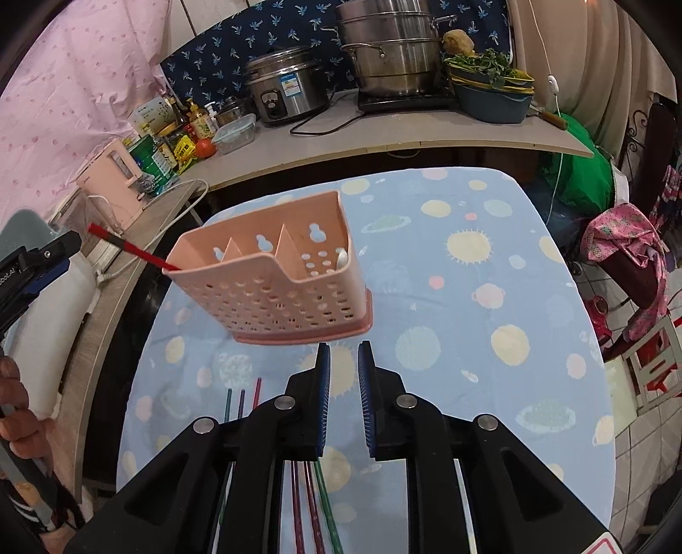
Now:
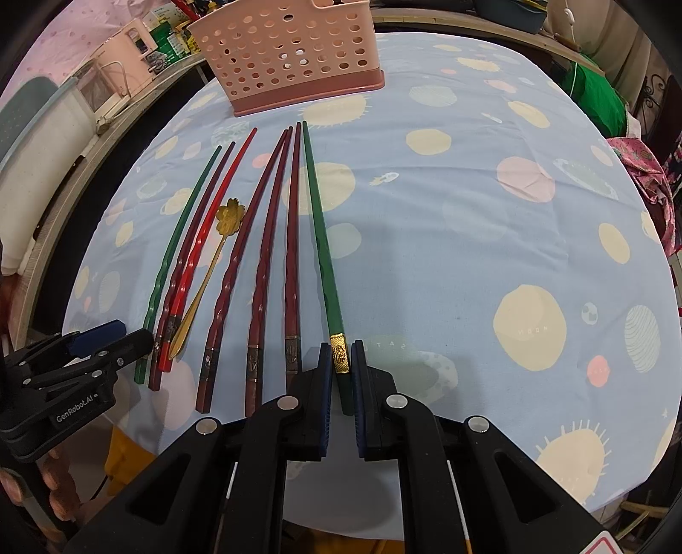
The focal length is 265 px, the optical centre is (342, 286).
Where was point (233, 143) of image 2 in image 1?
[243, 392]
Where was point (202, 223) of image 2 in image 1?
hidden
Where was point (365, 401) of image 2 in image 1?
on the gripper
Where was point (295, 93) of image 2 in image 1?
[287, 337]
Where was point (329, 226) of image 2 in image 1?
[336, 503]
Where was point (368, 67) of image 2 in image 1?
[355, 318]
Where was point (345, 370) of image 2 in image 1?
out of view
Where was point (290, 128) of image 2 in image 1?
hidden
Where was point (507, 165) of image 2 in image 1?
hidden
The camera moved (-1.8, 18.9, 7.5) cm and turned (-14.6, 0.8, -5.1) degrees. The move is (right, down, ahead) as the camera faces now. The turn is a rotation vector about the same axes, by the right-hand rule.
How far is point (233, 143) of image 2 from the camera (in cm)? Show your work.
Match in image 1: (243, 392)
Lens distortion: too large to triangulate
Depth by eye ~ 22.7 cm
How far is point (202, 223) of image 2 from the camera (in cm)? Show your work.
Match in image 1: hidden, so can't triangulate
Depth by eye ~ 19.0 cm
